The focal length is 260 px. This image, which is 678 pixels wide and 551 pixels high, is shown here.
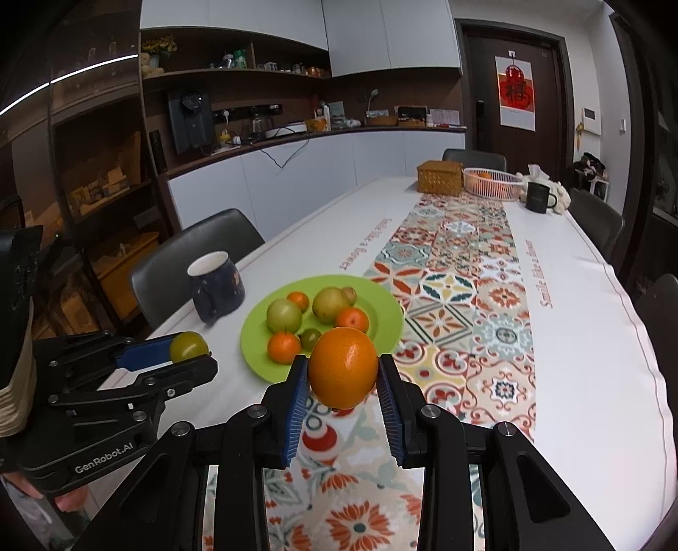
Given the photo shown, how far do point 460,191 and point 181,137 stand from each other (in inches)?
53.84

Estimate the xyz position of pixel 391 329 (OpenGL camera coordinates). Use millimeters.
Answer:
(61, -47, -321)

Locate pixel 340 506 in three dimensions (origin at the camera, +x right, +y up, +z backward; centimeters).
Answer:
(-0.2, -18.6, -16.9)

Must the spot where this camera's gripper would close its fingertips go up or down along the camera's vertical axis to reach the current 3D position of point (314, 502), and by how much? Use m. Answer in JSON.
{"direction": "down", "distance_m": 0.149}

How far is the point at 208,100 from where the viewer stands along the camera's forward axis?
1.038 metres

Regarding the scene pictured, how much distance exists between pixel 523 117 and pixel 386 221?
6.787 ft

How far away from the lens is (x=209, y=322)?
40.0cm

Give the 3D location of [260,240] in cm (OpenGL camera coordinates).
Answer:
(-22.1, 13.8, -66.8)

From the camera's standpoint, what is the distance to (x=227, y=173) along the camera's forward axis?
3.235ft

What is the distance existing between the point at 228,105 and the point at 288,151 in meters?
0.606

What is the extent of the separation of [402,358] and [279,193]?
1.234m

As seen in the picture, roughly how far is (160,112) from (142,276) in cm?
117.0

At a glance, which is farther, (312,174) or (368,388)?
(312,174)

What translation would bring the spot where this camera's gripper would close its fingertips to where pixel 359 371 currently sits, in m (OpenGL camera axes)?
(0.006, 0.004, 0.027)

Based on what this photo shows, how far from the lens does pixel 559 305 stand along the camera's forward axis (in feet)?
1.077

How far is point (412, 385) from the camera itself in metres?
0.095

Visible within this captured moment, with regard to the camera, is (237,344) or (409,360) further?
(237,344)

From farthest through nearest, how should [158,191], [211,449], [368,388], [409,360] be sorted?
1. [158,191]
2. [409,360]
3. [368,388]
4. [211,449]

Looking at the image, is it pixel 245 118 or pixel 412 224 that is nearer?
pixel 412 224

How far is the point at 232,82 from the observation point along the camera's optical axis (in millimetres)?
1169

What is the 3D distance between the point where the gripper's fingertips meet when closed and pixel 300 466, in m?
0.155

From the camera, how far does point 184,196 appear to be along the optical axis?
837 millimetres

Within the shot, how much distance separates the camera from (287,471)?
0.202 m

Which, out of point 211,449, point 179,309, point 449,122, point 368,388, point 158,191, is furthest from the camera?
point 449,122

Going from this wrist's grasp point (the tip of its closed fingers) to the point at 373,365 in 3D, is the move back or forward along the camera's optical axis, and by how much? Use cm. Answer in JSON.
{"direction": "back", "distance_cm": 2.2}

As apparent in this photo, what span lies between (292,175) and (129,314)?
110.1cm

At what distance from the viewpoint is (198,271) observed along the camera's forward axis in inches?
15.77
